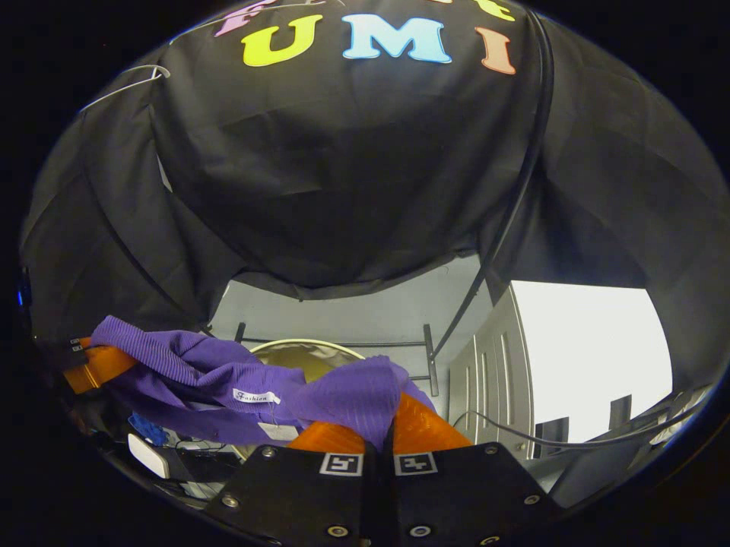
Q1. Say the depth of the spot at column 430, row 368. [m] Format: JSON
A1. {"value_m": 0.84}

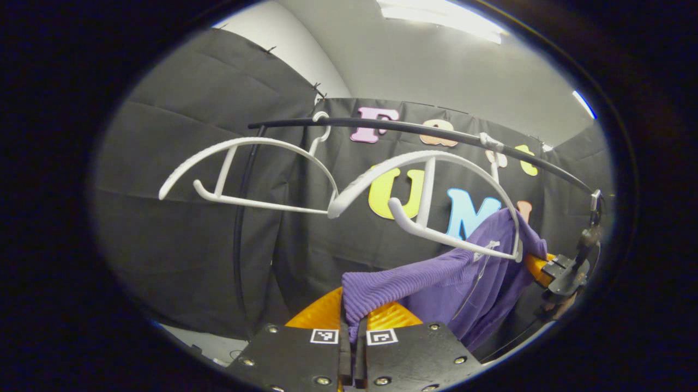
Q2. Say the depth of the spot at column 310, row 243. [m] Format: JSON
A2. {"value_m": 0.84}

